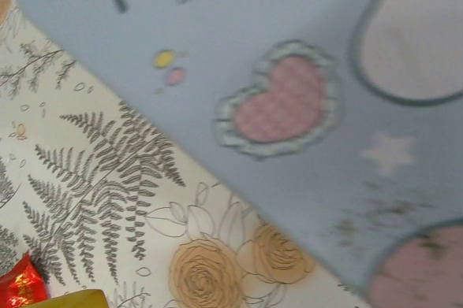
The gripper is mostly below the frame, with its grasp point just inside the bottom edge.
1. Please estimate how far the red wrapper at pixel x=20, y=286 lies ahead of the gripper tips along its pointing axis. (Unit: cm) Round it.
Around 7cm to go.
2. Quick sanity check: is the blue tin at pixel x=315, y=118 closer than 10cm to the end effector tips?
yes
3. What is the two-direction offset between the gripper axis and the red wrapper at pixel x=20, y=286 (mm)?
Move 140mm to the left and 57mm down.
